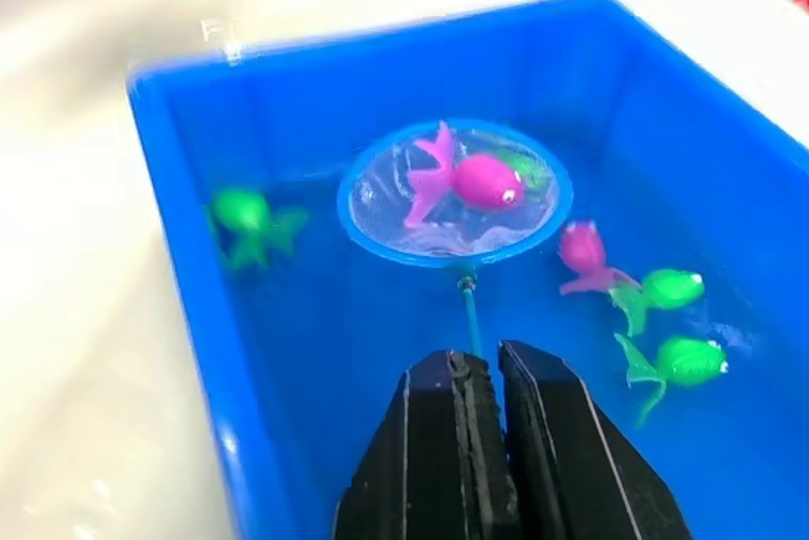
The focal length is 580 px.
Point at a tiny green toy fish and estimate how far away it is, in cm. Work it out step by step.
Pixel: (689, 362)
Opposite edges: (627, 380), (726, 355)
Size in the image = sqrt((726 - 627)^2 + (380 - 355)^2) = 102 px
Real size ≈ 3.5 cm
Distance = focal length * real size / size in the image = 580 * 3.5 / 102 = 19.9 cm
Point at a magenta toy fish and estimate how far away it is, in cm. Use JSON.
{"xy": [486, 186], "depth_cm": 18.5}
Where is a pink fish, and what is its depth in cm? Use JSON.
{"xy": [581, 242], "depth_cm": 21.9}
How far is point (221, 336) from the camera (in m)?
0.145
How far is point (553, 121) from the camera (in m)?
0.274
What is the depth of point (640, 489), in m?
0.063
